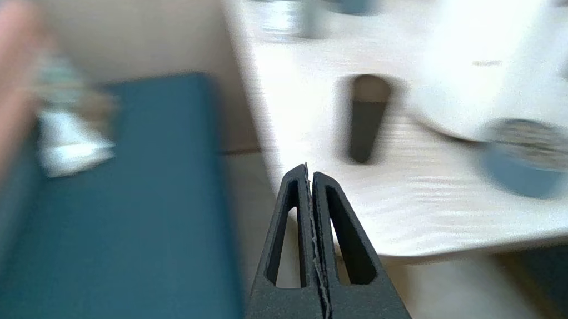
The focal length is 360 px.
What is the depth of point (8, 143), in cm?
82.1
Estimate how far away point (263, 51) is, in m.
0.882
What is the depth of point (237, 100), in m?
1.623
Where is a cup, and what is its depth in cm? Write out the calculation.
Location: (365, 118)
Edge pixels: (368, 160), (372, 74)
Span in pixels = √((372 - 368)² + (160 - 74)²) = 86 px
Physical span ≈ 12.2 cm
Distance from the camera = focal length · physical span / span in pixels = 360 · 12.2 / 86 = 51.1 cm
